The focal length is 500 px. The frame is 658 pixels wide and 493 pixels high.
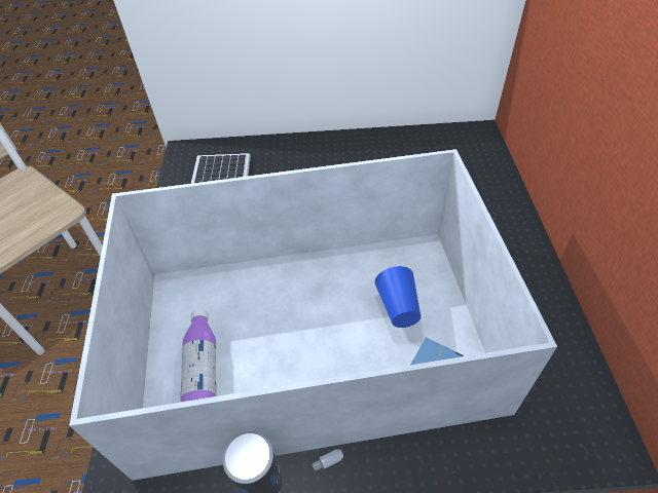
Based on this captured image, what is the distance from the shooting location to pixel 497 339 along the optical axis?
805 mm

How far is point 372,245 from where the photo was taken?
3.387ft

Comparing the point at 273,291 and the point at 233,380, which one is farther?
the point at 273,291

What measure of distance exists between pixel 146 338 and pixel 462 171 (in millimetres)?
629

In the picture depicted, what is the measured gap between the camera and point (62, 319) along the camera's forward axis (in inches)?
79.00

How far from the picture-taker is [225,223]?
927 millimetres

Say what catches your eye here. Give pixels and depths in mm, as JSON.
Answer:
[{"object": "bottle", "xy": [198, 359], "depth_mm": 815}, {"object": "cup", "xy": [399, 296], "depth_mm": 869}, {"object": "can", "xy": [252, 464], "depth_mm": 644}, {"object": "plug", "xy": [328, 459], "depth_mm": 745}]

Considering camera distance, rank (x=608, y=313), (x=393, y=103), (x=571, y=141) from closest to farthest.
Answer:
(x=608, y=313), (x=571, y=141), (x=393, y=103)

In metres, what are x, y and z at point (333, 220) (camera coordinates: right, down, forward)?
(0.009, -0.051, 0.966)

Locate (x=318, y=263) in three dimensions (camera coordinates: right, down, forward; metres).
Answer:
(-0.022, 0.034, 1.007)

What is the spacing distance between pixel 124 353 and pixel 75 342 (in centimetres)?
135.2

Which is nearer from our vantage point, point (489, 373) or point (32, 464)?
point (489, 373)

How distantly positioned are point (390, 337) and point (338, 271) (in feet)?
0.575

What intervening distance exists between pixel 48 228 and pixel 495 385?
5.169 ft

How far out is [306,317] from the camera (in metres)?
0.925

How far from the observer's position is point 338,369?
85.5 cm

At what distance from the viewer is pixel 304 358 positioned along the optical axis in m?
0.870

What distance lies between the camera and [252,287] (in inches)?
38.38
